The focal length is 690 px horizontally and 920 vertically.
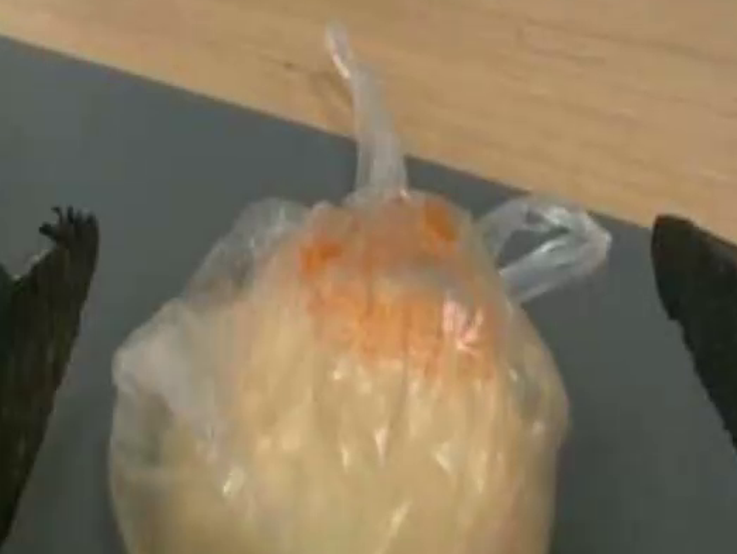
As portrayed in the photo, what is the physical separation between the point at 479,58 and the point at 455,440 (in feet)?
0.715

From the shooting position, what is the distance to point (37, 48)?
27.7 cm

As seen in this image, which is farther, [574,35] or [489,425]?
[574,35]

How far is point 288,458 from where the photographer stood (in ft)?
0.367

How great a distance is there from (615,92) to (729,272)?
20.0 centimetres

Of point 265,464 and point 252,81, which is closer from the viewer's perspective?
point 265,464

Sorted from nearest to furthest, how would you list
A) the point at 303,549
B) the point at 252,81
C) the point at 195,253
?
1. the point at 303,549
2. the point at 195,253
3. the point at 252,81

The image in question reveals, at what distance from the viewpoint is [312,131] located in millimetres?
250

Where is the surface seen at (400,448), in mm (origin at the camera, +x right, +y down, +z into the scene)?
(5, 21, 112)

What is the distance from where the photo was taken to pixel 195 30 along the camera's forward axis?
30.4cm

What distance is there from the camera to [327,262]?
0.128m

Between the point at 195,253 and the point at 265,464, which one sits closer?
the point at 265,464

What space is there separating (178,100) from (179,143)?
2.2 cm

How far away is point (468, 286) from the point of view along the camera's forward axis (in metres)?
0.130

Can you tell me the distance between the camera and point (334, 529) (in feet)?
0.351

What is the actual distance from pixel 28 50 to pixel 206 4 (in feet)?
0.274

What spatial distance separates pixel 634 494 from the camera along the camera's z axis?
0.173 meters

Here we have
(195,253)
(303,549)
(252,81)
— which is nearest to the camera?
(303,549)

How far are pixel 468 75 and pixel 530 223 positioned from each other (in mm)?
90

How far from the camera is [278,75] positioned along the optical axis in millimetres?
284

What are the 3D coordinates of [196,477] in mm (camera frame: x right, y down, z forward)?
(-28, 24, 111)

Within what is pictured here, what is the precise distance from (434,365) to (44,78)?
0.701 ft

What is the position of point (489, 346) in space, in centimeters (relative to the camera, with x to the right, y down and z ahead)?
(2.1, 0.9, 12.3)
